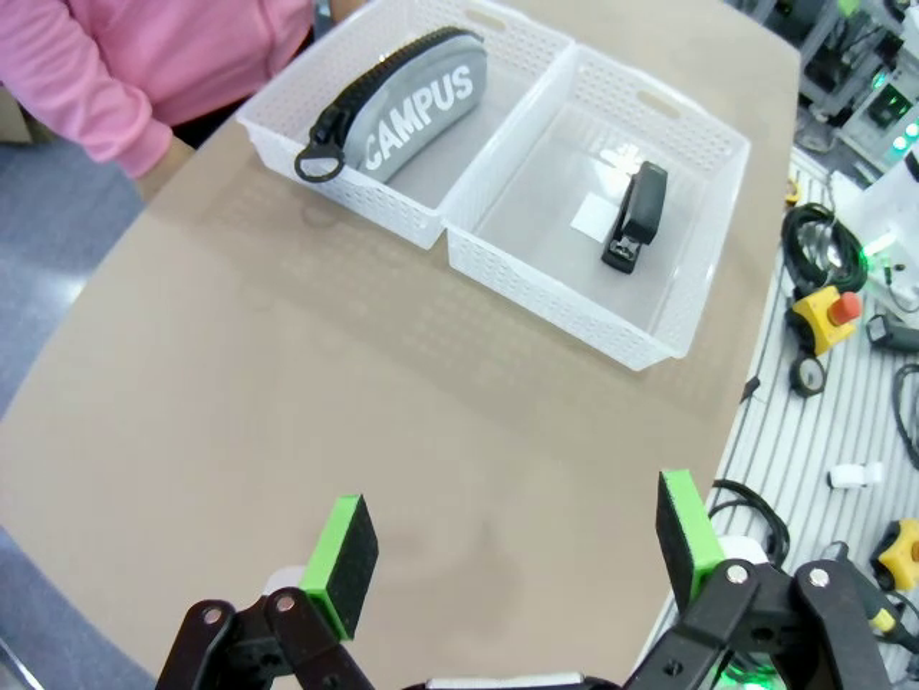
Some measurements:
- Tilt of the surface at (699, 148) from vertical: 6 degrees
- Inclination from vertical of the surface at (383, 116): 4 degrees
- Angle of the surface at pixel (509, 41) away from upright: 5 degrees
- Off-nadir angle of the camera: 21 degrees
